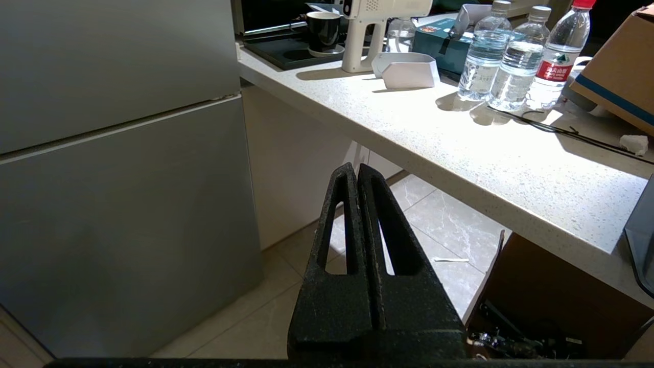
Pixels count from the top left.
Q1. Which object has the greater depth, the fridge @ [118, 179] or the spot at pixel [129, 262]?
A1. I'd go with the spot at pixel [129, 262].

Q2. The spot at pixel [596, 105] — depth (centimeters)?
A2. Depth: 64.0 cm.

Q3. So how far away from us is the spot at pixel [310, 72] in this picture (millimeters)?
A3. Around 787 mm.

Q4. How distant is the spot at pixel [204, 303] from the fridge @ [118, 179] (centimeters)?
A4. Approximately 55.9 cm.

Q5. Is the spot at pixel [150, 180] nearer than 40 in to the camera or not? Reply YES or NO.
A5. YES

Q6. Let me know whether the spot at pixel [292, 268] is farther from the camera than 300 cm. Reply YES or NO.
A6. NO

